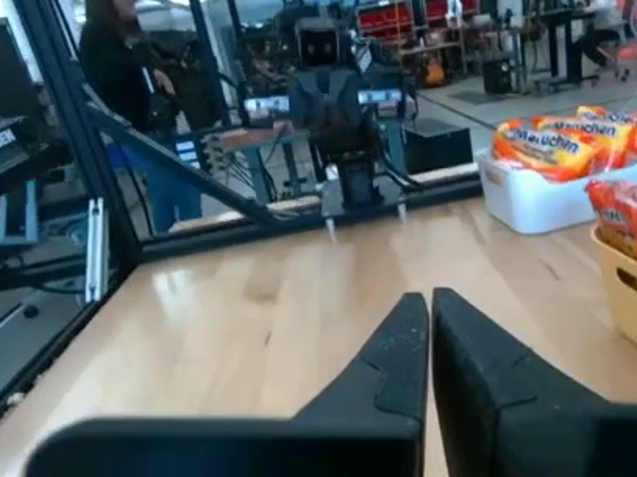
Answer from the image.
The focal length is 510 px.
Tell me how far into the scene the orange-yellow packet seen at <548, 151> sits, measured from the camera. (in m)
0.587 m

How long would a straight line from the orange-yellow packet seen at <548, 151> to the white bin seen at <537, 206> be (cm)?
6.7 cm

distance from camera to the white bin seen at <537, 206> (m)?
0.578 m

